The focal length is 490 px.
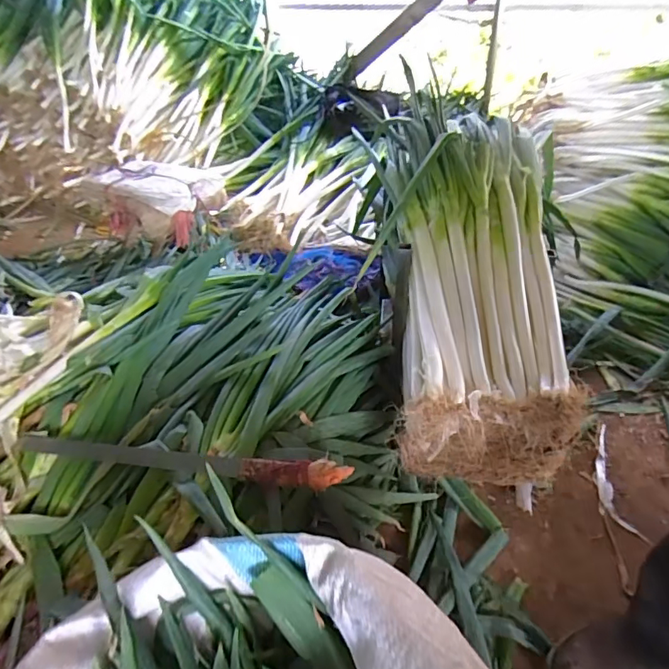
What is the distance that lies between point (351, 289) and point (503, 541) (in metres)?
0.57

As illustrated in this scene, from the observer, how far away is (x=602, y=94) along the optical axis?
1.58 meters

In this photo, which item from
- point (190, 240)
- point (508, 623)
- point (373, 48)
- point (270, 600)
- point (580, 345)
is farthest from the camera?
point (373, 48)

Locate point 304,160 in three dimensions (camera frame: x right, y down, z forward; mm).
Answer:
(-117, -681, 1904)

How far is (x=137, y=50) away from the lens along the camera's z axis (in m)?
1.77

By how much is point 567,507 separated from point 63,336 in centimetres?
100.7

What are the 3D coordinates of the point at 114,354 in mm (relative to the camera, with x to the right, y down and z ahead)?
(-388, 35, 860)

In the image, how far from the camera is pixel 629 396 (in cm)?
118.7

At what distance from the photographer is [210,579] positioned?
0.45 m

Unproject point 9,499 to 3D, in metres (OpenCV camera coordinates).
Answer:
(-0.464, 0.235, 0.696)

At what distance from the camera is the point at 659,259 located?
4.854 ft

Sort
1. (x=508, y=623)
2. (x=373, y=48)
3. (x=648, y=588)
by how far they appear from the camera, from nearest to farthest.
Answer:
(x=648, y=588)
(x=508, y=623)
(x=373, y=48)

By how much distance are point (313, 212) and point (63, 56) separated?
3.390ft

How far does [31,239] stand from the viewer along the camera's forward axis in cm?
179.9

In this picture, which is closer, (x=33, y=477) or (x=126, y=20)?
(x=33, y=477)

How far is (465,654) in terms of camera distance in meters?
0.32

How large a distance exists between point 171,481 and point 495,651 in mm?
555

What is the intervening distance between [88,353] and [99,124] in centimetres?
133.9

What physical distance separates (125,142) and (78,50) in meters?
0.33

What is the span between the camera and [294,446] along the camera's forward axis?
0.77m

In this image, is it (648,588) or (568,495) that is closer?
(648,588)

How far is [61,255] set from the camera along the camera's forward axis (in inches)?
64.89
